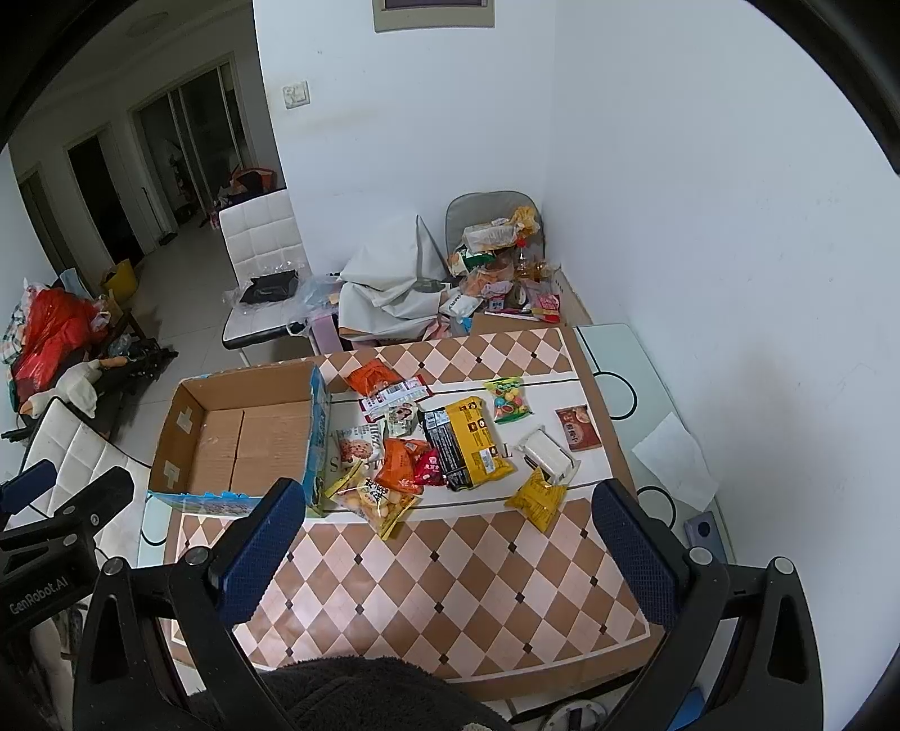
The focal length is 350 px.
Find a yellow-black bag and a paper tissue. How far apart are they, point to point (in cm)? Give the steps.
Yellow-black bag: at (470, 442), depth ≈ 54.8 cm
Paper tissue: at (673, 461), depth ≈ 53.1 cm
Offset in the image plane ≈ 38.3 cm
Depth offset = 54.8 − 53.1 = 1.7 cm
Total distance = √(offset in the image plane² + depth offset²) = √(38.3² + 1.7²) = 38.3 cm
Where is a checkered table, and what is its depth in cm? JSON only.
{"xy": [450, 580], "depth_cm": 44.7}
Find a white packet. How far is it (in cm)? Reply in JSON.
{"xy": [549, 453], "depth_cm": 54.0}
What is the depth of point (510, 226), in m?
1.108
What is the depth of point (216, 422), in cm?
61.2
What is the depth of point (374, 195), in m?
1.124
